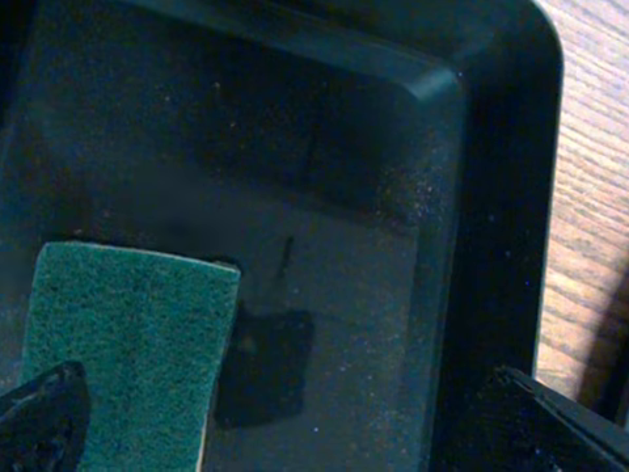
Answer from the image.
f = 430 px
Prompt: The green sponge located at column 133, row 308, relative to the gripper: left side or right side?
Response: left

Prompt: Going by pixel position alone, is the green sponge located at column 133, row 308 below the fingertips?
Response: no

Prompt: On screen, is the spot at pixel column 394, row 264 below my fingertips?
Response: no

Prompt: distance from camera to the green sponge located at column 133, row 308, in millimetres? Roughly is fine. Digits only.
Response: 121

